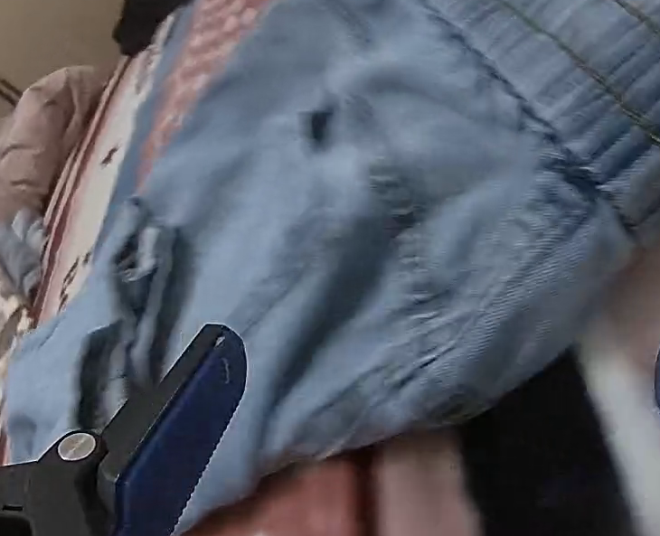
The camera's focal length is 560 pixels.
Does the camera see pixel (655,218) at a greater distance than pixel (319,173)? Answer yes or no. no
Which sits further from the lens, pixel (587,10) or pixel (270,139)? pixel (270,139)
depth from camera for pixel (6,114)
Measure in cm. 219.4 cm
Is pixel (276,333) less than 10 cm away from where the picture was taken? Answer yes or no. no
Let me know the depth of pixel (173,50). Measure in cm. 76.3 cm
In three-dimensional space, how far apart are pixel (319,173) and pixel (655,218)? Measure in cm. 9.6 cm
